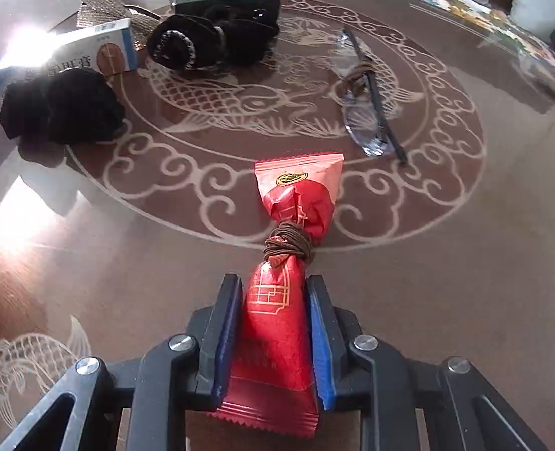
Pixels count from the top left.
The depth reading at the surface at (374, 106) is 16.8 cm.
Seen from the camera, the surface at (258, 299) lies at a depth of 10.2 cm.
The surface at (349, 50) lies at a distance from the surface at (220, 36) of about 12.5 cm.
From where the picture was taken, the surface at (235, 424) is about 10.5 cm away.
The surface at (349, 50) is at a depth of 24.1 cm.
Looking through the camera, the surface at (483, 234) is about 15.9 cm away.
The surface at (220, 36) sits 18.0 cm from the camera.
